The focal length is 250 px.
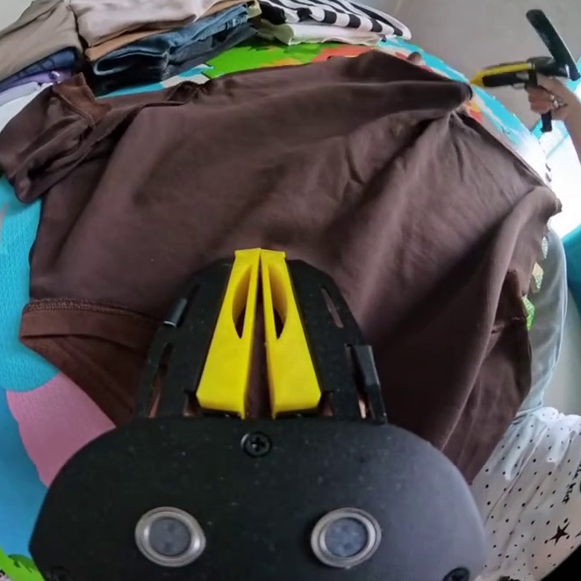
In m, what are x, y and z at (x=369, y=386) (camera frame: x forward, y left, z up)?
(0.071, -0.024, -0.029)

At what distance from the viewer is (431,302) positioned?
240 mm

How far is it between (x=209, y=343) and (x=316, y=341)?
0.035 m

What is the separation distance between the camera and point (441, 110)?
31.6 centimetres

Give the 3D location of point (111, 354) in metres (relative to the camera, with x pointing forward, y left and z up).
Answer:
(0.190, 0.163, -0.066)

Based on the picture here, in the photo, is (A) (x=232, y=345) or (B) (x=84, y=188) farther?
(B) (x=84, y=188)

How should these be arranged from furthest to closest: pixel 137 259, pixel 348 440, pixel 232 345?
pixel 137 259
pixel 232 345
pixel 348 440

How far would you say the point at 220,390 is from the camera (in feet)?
0.217

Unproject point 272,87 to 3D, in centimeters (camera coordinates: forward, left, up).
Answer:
(31.2, 2.2, 32.6)

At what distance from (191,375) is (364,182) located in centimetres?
28.1

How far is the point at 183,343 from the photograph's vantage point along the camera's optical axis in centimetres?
7.5

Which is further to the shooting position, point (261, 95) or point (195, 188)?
point (261, 95)

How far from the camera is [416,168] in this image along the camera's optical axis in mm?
284

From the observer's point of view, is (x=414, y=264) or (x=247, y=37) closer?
(x=414, y=264)

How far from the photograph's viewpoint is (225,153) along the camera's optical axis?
0.268 meters

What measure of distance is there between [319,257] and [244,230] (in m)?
0.080

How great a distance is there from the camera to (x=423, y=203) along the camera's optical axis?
278mm

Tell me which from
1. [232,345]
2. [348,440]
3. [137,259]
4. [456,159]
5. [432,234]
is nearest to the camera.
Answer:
[348,440]

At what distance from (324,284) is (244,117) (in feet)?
1.017

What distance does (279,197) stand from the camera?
26.0 cm

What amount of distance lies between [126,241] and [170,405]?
0.732 feet

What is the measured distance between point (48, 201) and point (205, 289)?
12.83 inches

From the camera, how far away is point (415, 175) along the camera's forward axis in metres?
0.282
